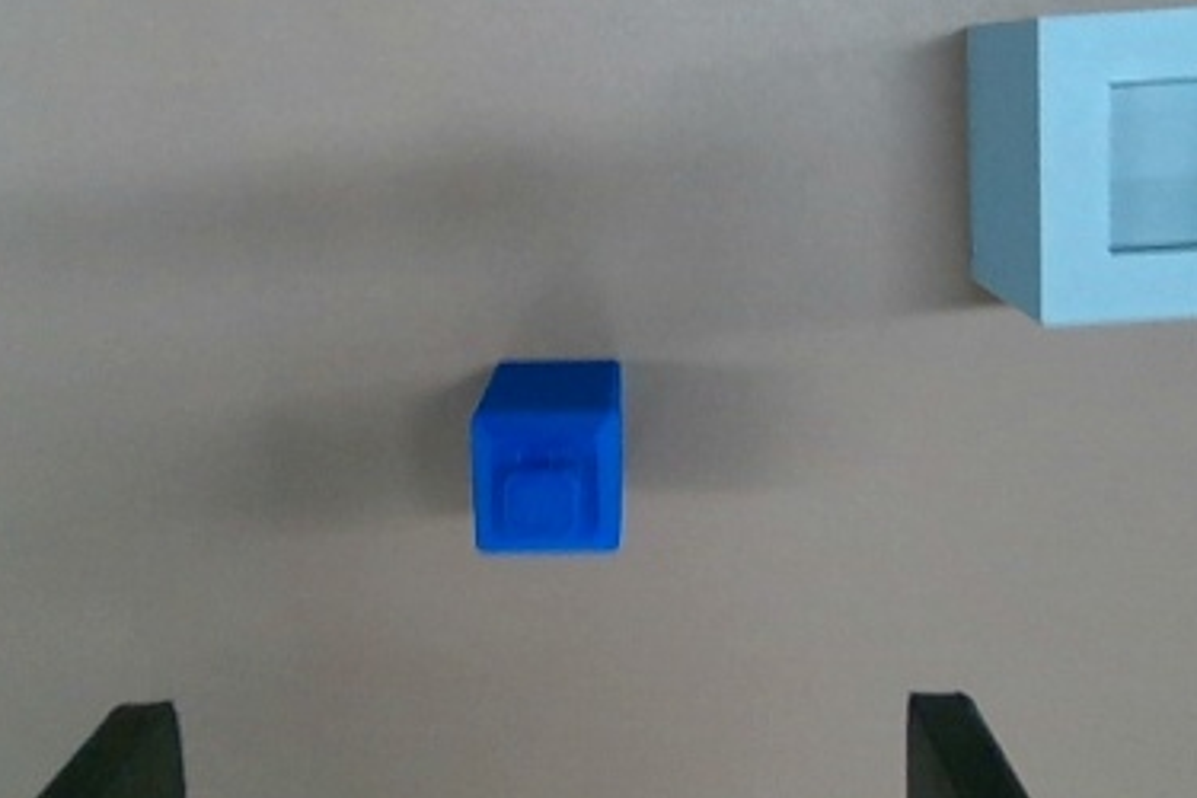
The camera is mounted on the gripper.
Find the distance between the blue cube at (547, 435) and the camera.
0.372 m
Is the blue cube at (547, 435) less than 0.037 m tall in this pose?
no
